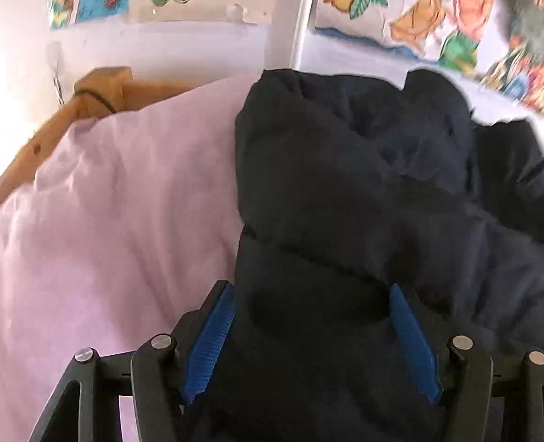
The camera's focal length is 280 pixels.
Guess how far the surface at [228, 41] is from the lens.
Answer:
I'd estimate 0.357 meters.
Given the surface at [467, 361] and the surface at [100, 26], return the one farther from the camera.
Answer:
The surface at [100, 26] is further away.
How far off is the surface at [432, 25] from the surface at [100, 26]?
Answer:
Around 0.527 meters, point to point.
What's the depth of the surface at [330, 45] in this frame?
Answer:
Looks like 0.337 meters.
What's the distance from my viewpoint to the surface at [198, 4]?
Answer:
Approximately 0.317 meters.
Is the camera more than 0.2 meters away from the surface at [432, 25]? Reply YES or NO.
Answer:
YES.
